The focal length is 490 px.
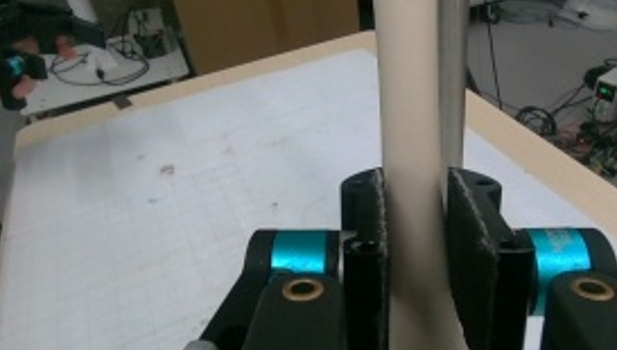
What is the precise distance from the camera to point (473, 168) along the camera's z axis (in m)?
0.502

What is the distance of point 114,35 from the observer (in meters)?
2.616

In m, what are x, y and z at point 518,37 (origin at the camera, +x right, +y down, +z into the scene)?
(0.998, -0.656, 2.254)

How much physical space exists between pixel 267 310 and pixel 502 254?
0.035m

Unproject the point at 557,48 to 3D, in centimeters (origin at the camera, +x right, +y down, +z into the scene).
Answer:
(111.1, -56.8, 210.1)

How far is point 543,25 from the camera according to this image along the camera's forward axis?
230.4 cm

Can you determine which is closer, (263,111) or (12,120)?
(263,111)

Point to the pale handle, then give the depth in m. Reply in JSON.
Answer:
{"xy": [412, 93], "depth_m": 0.096}

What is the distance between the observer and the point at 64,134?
705mm

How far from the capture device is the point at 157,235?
0.500 meters

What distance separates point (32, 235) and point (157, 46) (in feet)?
6.506

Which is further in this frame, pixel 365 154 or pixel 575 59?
pixel 575 59

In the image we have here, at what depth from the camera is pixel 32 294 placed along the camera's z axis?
46.3 cm

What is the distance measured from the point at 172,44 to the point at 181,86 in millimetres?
1716

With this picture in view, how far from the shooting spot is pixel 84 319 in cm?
42.9

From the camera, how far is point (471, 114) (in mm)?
598

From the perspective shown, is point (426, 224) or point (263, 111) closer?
point (426, 224)

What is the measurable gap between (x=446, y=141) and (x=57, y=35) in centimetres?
47.1
